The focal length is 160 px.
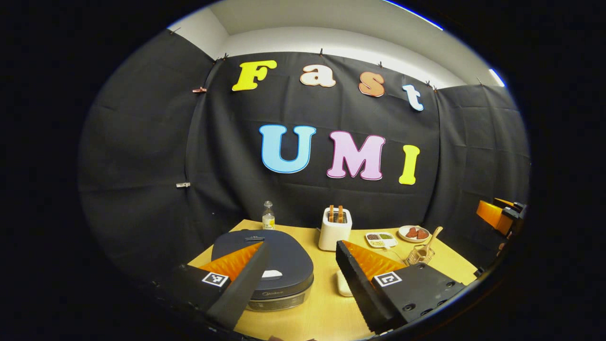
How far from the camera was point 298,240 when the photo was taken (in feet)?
2.15

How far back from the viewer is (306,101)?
84.0 centimetres

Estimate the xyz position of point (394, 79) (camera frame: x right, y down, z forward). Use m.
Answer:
(0.726, -0.832, 0.827)

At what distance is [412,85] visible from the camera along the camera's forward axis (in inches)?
31.68

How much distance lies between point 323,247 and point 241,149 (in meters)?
0.74

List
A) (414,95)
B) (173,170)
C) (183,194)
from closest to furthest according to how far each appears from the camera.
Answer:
(173,170), (183,194), (414,95)

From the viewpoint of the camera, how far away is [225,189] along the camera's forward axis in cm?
84.6

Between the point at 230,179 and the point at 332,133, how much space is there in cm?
67.4

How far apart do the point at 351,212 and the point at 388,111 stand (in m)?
0.80

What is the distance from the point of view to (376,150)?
84.4cm

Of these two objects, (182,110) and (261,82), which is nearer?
(182,110)

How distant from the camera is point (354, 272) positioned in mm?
81

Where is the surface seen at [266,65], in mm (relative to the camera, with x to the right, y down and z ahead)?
(-265, -867, 830)

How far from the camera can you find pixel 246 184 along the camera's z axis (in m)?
0.84

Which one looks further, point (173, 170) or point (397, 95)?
point (397, 95)

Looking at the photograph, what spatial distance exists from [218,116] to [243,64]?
1.750ft

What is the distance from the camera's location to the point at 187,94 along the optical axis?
65.6 centimetres

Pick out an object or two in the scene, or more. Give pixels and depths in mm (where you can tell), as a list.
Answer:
- divided dish [380,239]: 628 mm
- chopstick holder [420,255]
- rice cooker [284,266]
- white toaster [334,228]: 549 mm
- plate [414,233]: 617 mm
- small bottle [268,216]: 685 mm
